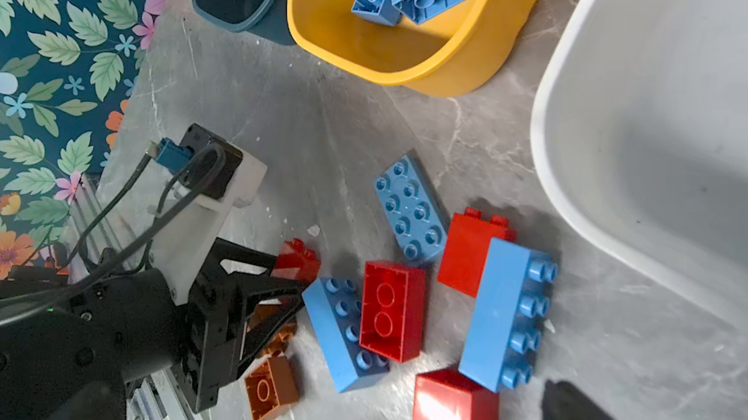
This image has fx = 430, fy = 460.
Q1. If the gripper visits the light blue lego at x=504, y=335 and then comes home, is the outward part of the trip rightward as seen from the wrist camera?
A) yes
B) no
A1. A) yes

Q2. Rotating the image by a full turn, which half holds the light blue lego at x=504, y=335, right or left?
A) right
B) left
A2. A) right

